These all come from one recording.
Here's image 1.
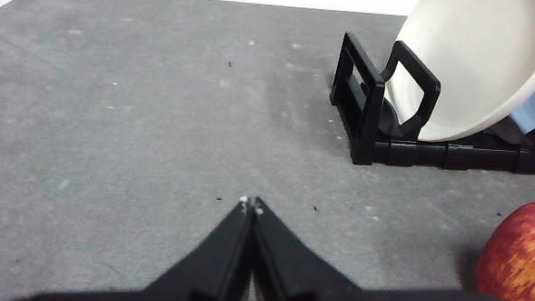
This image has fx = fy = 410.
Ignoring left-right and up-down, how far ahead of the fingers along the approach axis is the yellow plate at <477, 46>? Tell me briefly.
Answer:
Still 0.271 metres.
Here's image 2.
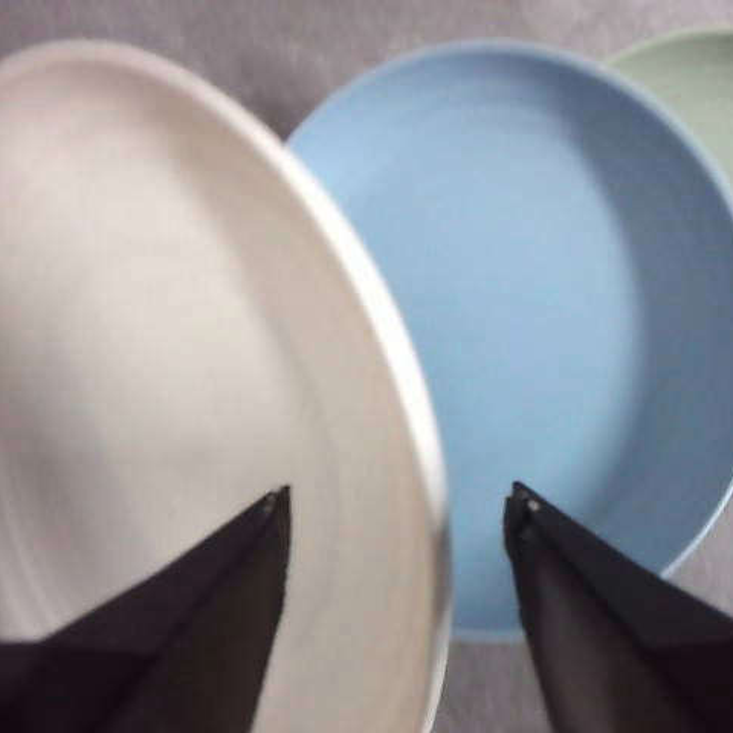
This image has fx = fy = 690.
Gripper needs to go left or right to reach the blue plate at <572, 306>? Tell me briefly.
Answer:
Right for the blue plate at <572, 306>.
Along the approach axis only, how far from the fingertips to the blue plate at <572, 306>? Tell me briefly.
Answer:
Roughly 0.124 metres ahead of the tips.
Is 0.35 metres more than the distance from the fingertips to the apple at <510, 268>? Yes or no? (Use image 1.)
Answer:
Yes.
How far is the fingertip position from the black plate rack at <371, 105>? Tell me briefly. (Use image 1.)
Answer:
Around 0.235 metres to the black plate rack at <371, 105>.
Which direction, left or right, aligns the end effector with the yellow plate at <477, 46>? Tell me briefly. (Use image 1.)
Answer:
Right, judging by the image.
